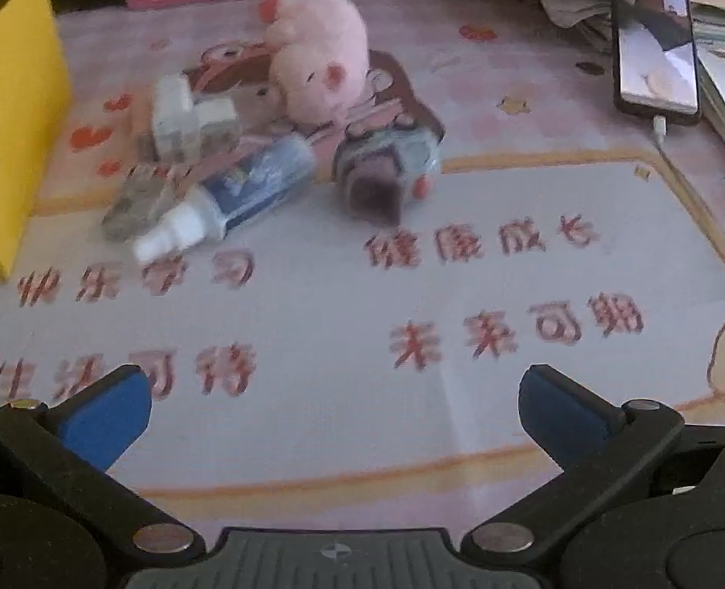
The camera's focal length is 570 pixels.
The camera is separated from the surface at column 679, row 218 by 33.5 centimeters.
Seen from the camera, the phone at column 658, row 46 lies at a depth of 39.7 centimeters.
When the blue-and-white bottle at column 236, row 201 and the surface at column 403, row 90 are compared by distance to the camera, the closer is the blue-and-white bottle at column 236, row 201.
The scene depth at the printed desk mat at column 352, row 321 is 28.1 centimeters.
Measured point to point, the pink plush pig at column 321, row 58 and the blue-and-white bottle at column 236, row 201 are 12.4 centimeters apart.
Seen from the camera, the pink plush pig at column 321, row 58 lies further off than the surface at column 439, row 463 by about 12.1 centimeters.
The real-world distance between the phone at column 658, row 46 and the printed desk mat at column 352, row 321 is approximately 34.5 centimeters.
The estimated distance from the surface at column 203, row 130 to the grey-purple toy at column 383, row 166 is 12.8 centimeters.
